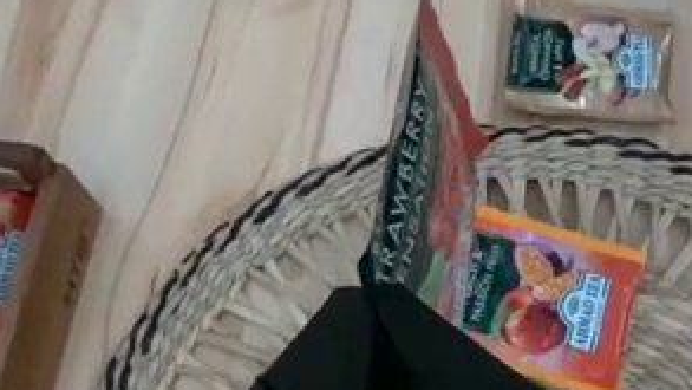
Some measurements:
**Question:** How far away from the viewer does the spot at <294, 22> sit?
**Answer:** 38.4 cm

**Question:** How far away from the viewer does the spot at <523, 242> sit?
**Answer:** 32.0 cm

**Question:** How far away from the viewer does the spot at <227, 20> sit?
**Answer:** 38.8 cm

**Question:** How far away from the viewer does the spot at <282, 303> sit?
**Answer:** 32.3 cm

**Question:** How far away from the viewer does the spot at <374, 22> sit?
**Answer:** 38.1 cm

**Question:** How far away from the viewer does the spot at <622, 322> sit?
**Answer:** 30.5 cm

